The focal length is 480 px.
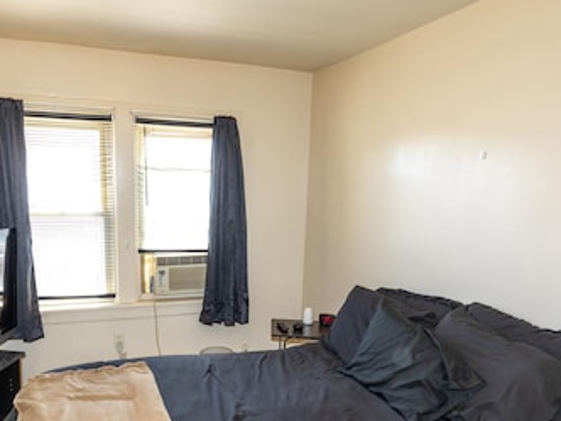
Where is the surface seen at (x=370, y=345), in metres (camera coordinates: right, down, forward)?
(0.43, 0.66, 2.33)

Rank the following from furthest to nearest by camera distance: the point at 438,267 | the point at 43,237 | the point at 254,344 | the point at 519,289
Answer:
1. the point at 254,344
2. the point at 43,237
3. the point at 438,267
4. the point at 519,289

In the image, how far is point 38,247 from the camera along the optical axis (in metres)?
3.30

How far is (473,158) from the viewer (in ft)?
8.52

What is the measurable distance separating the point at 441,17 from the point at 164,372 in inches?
93.4

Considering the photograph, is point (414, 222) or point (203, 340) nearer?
point (414, 222)

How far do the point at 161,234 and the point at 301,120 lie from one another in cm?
147

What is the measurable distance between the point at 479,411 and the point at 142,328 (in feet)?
8.17

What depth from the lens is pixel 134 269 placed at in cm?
354

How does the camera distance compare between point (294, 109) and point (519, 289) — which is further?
point (294, 109)

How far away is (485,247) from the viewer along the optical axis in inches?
98.4

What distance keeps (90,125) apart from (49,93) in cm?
33

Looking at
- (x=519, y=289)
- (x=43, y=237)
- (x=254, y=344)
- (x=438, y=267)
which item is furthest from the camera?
(x=254, y=344)

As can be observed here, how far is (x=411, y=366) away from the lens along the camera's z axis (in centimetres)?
205

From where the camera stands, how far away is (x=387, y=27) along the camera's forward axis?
9.83 ft

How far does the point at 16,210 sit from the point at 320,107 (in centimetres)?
238

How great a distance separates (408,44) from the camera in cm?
308

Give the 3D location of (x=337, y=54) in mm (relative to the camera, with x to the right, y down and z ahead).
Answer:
(371, -1051, 3553)

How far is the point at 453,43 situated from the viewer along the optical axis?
2760 millimetres

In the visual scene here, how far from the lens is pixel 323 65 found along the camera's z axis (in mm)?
3853

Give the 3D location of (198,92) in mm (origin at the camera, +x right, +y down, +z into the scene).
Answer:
(-627, -864, 3700)

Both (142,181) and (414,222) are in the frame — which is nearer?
(414,222)

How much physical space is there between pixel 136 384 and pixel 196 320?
1.70 metres
